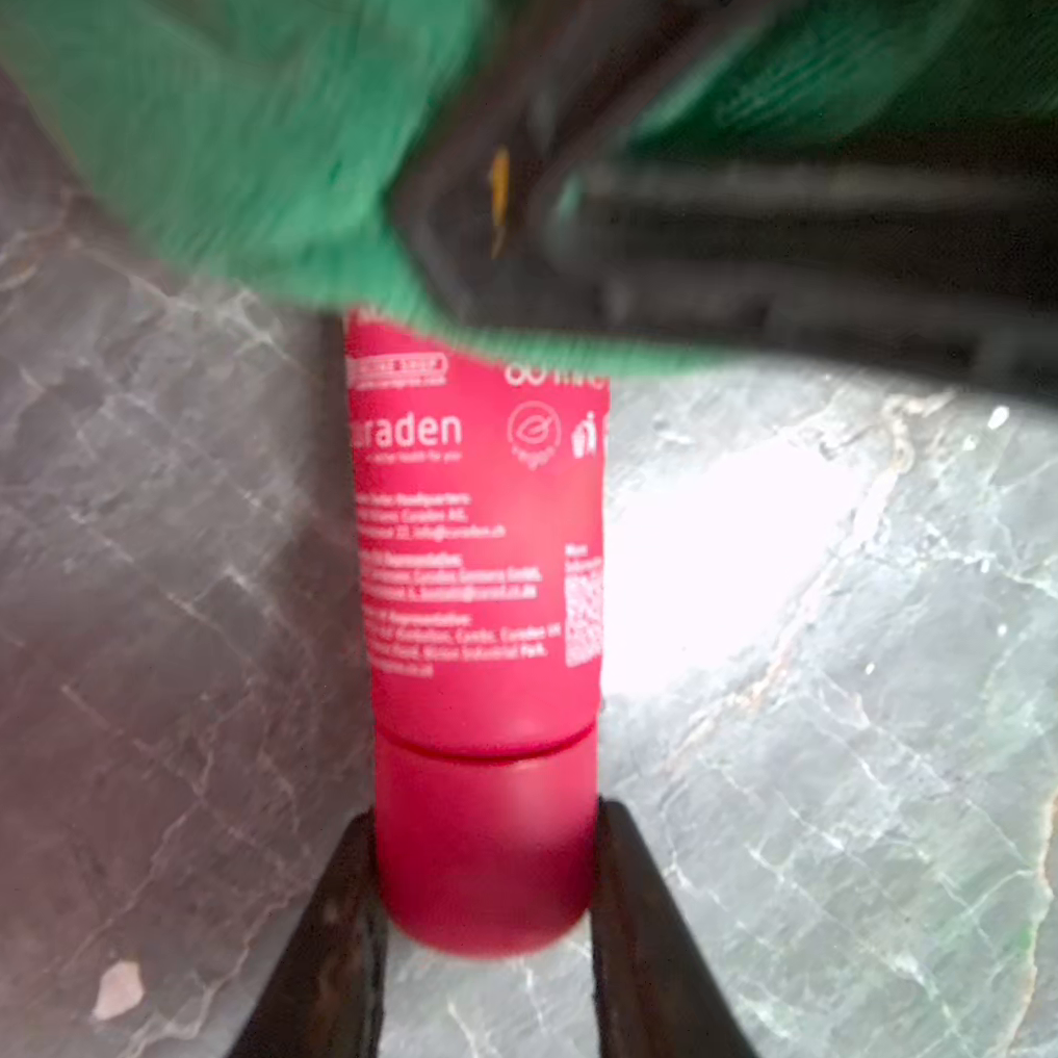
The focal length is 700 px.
Q1. the tube at column 475, row 439, width
Measure in inches.
A1. 1.1 inches, roughly.

Q2. The tube at column 475, row 439, length end to end (inches)?
A2. Around 2.4 inches, longest side.

